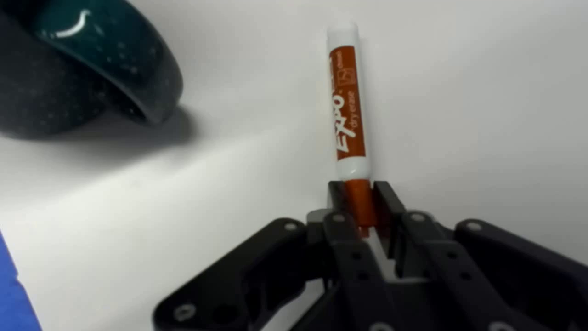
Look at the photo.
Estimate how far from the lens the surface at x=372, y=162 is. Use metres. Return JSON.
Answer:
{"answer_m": 0.198}
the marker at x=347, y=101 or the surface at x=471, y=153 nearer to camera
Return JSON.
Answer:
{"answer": "marker at x=347, y=101"}
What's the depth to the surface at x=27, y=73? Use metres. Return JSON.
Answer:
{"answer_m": 0.120}
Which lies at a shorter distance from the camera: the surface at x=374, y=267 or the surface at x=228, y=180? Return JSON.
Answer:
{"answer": "surface at x=374, y=267"}
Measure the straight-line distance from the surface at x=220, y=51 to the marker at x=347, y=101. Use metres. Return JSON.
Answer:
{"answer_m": 0.078}
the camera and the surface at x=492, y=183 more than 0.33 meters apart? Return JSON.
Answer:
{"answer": false}
